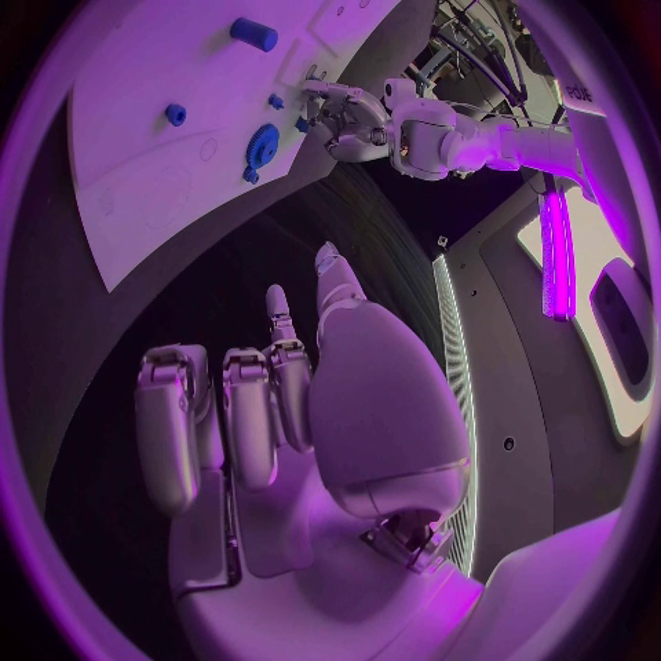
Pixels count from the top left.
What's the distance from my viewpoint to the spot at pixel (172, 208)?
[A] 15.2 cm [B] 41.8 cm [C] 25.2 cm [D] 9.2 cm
A
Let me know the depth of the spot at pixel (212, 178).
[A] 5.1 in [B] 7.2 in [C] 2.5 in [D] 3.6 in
B
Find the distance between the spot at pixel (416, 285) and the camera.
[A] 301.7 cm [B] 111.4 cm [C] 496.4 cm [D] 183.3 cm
D
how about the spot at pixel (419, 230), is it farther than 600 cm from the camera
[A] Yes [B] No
B
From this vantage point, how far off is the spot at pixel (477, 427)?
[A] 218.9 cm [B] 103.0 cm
B
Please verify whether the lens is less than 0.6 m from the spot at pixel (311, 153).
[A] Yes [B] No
A
